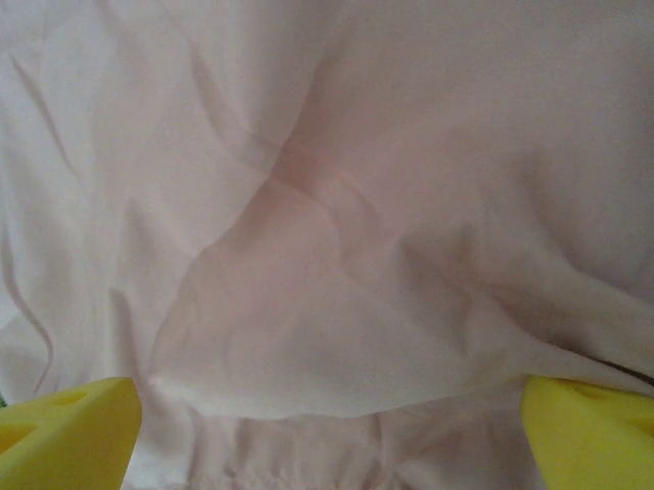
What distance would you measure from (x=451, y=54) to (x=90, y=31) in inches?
7.46

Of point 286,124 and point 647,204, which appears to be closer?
point 647,204

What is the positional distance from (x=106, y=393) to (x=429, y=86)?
0.374 feet

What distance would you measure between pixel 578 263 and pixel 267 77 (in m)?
0.119

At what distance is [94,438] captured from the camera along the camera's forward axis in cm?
7.8

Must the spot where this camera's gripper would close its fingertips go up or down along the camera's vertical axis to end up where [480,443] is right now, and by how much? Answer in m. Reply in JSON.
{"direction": "down", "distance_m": 0.025}

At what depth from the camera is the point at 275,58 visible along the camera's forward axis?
0.477 feet

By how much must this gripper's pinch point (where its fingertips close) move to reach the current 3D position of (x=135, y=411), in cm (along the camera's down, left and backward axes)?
(0.4, 4.5, -0.1)

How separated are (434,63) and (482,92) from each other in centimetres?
1.7

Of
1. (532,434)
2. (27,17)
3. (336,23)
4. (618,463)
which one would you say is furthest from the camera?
(27,17)

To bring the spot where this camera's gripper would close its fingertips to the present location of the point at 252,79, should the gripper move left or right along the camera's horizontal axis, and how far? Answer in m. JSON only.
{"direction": "left", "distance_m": 0.028}

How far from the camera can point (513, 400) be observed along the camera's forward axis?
112 millimetres

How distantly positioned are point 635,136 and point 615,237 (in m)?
0.024

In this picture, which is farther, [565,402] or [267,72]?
[267,72]

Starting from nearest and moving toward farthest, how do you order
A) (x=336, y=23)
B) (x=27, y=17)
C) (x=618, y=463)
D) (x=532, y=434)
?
(x=618, y=463) → (x=532, y=434) → (x=336, y=23) → (x=27, y=17)

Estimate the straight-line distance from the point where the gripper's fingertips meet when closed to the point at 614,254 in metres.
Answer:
0.079

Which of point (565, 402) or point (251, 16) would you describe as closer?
point (565, 402)

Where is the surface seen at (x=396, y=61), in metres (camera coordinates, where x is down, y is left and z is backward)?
(-0.056, -0.023, -0.121)

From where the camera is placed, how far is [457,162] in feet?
0.378

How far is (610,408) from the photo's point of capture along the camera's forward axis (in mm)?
71

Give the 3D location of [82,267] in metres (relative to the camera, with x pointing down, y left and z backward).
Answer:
(0.013, 0.148, -0.246)

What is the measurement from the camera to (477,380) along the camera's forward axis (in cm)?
10.7

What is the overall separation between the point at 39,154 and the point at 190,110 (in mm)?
150

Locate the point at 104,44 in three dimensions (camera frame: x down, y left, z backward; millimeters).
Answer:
(-102, 109, -200)

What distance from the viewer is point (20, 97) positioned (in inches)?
10.12

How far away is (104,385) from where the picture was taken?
8.5 centimetres

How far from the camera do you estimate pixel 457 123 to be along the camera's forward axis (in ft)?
0.376
